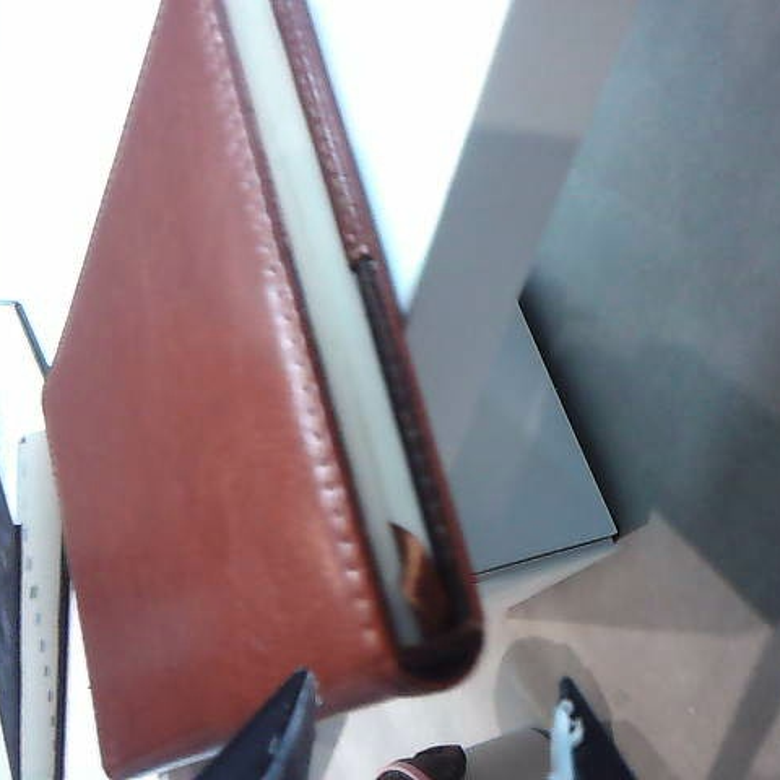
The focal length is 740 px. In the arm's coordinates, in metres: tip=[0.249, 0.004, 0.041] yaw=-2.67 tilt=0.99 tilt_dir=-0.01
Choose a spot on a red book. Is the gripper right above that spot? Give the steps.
Red book: at (215, 423)
Where the gripper would land: (429, 675)
Error right in the picture ≈ -0.066 m
Error up in the picture ≈ 0.023 m
Picture right, in the arm's axes = (cos(yaw), sin(yaw)) = (cos(-2.67), sin(-2.67)) = (-0.891, -0.454)
Picture up, in the arm's axes = (-sin(yaw), cos(yaw)) = (0.454, -0.891)
Move = error right × picture right + error up × picture up = -0.066 × (-0.891, -0.454) + 0.023 × (0.454, -0.891) = (0.069, 0.009) m
Target = tip + move = (0.249, 0.004) + (0.069, 0.009) = (0.318, 0.013) m
Length of the move = √(0.069² + 0.009²) = 0.070 m
Lined up (within 0.02 m)? 0.070 ≥ 0.02, so no
